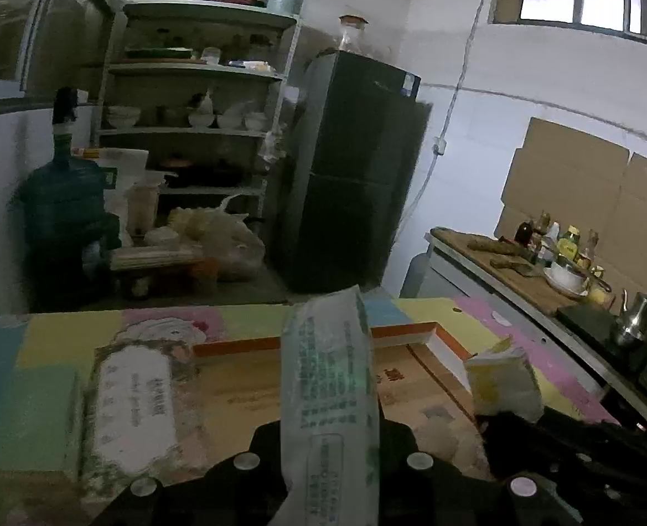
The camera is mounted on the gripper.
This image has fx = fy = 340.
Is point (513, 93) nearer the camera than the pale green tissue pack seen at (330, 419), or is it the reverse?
For point (513, 93) versus the pale green tissue pack seen at (330, 419), closer to the camera is the pale green tissue pack seen at (330, 419).
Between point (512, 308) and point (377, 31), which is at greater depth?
In this photo, of point (512, 308) and point (377, 31), the more distant one is point (377, 31).
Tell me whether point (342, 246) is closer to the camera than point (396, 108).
No
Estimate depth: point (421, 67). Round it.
Point (421, 67) lies at roughly 7 feet from the camera.
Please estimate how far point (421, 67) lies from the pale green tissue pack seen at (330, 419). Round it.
The real-world distance between point (421, 67) and the pale green tissue pack seen at (330, 419) is approximately 8 feet.
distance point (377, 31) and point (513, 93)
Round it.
Going straight from point (377, 31) to point (513, 93) covers 4 feet.
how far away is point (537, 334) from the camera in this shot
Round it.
The range from the camera to point (537, 334) is 3 feet.
